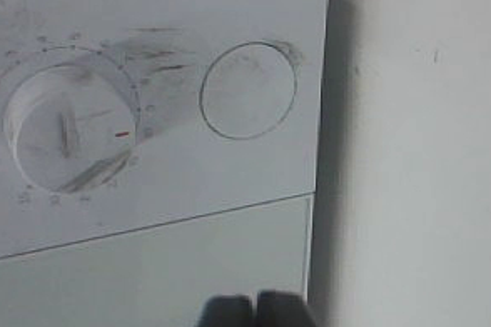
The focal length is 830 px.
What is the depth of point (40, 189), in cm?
26.8
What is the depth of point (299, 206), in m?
0.314
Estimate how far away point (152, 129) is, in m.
0.275
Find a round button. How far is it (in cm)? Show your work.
Location: (251, 87)
Edges: (202, 114), (292, 69)
Apparent span = sqrt((292 - 202)^2 + (114 - 69)^2) = 101 px
Physical span ≈ 3.5 cm
Depth = focal length * physical span / apparent span = 830 * 3.5 / 101 = 28.8 cm
